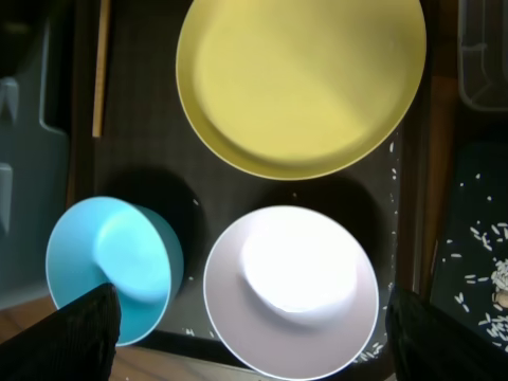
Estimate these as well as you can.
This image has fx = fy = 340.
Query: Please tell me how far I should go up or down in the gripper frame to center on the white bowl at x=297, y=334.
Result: 5.5 inches down.
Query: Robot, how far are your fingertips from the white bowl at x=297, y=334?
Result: About 7.4 inches.
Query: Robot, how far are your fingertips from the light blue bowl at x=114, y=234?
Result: About 10.1 inches.
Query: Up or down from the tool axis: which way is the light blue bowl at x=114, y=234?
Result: Down.
